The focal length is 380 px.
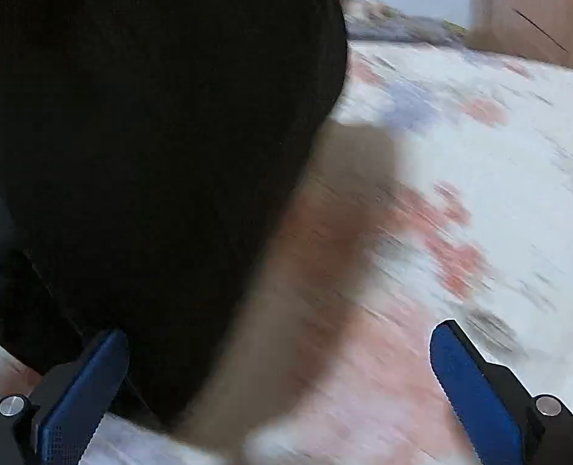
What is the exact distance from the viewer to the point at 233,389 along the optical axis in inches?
6.48

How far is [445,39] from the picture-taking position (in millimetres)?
1234

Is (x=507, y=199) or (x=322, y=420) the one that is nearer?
(x=322, y=420)

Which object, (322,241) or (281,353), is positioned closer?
(281,353)

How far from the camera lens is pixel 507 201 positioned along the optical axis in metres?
0.228

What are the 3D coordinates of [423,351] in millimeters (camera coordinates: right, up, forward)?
(66, -57, 167)

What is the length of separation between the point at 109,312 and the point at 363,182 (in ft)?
0.650

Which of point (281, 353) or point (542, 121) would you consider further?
point (542, 121)

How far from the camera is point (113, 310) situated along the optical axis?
109mm

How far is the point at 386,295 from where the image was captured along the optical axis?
19.2 cm

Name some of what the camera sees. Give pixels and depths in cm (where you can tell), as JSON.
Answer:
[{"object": "lifted pants", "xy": [156, 64]}, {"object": "floral bedspread", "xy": [553, 216], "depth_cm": 21.0}]

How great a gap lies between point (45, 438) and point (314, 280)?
162mm

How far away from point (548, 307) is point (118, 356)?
204 millimetres

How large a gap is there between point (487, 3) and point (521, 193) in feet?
4.185

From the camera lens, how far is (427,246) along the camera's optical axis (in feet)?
0.693

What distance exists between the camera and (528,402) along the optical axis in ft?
0.217

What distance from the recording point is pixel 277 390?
163mm

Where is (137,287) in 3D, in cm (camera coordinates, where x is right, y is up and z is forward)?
(-4.7, -1.8, 11.2)
